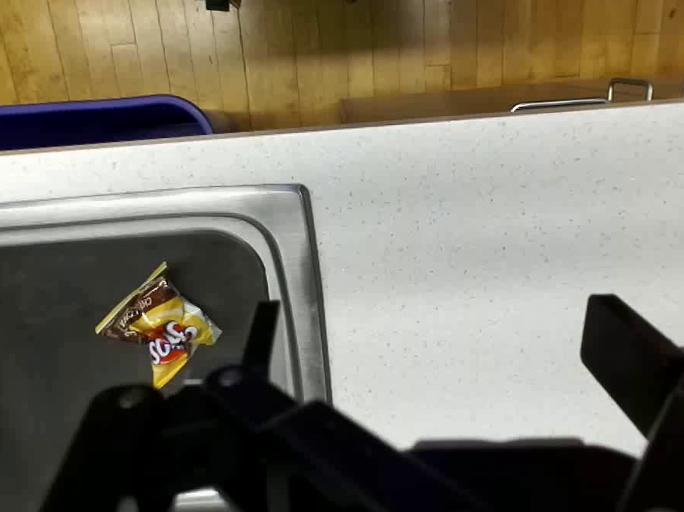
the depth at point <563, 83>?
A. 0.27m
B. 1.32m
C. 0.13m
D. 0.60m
B
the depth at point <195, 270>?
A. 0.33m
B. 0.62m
B
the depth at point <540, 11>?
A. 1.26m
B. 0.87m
A
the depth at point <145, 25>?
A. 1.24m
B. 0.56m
A
